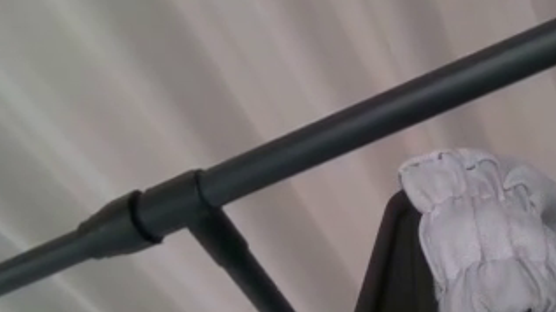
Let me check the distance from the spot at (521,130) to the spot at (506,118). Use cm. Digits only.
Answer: 4.6
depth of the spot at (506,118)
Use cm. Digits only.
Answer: 106.9
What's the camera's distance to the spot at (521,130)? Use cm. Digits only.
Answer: 107.8
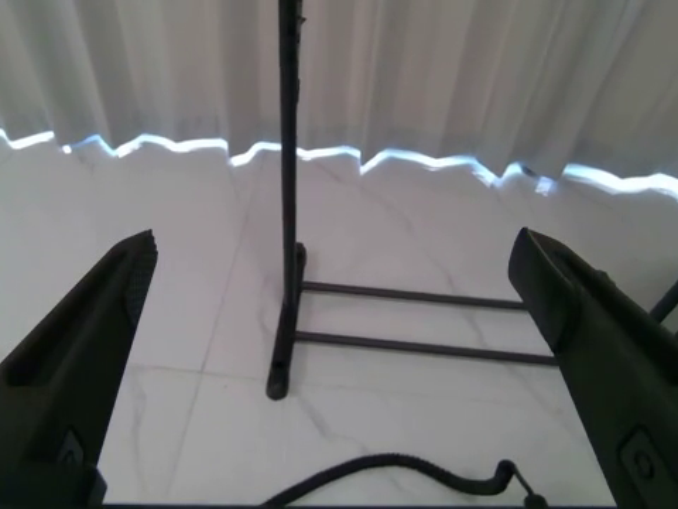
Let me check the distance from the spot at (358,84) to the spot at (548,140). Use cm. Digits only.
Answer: 60.2
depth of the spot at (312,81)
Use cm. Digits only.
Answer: 133.8
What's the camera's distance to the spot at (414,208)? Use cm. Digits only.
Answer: 135.2
